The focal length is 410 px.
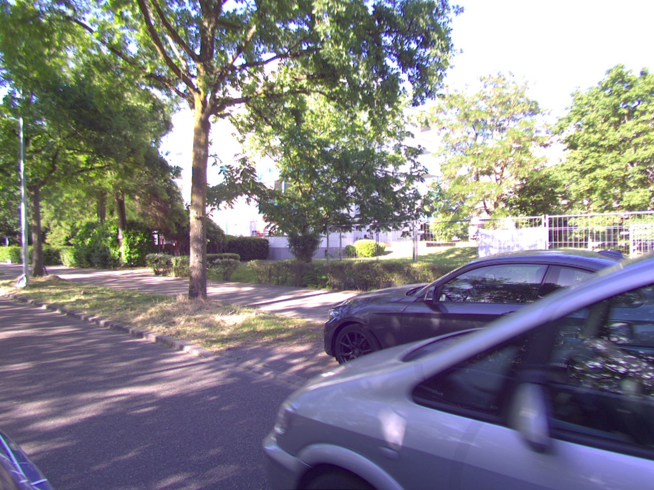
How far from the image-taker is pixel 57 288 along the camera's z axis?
600 inches

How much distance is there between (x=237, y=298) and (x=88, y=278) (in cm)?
1302

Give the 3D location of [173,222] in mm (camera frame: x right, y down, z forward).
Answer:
(-9327, -1317, 24905)

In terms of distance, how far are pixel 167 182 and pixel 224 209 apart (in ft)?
22.2

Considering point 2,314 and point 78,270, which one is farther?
point 78,270

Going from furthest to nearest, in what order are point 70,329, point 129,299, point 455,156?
1. point 455,156
2. point 129,299
3. point 70,329

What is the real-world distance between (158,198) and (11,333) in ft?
53.3

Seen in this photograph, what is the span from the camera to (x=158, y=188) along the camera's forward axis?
2329cm

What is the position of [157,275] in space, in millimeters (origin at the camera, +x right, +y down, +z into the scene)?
(-8573, 1511, 20773)

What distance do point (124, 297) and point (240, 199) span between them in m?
7.08

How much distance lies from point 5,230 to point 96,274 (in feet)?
205

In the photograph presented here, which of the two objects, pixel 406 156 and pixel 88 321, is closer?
pixel 88 321

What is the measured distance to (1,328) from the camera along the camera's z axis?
27.1 ft

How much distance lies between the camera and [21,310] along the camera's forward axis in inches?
431

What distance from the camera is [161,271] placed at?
20.9m

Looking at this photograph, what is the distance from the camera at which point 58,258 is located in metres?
32.8

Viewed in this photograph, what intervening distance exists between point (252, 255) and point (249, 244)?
30.8 inches

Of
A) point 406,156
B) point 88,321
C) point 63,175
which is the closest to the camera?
point 88,321

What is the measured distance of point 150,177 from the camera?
80.1 ft

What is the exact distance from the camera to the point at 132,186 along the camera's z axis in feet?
76.3

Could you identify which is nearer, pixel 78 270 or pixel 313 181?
pixel 313 181

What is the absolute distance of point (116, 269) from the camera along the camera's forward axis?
24.3m

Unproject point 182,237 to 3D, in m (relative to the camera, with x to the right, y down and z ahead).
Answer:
(-9.23, -0.46, 26.12)
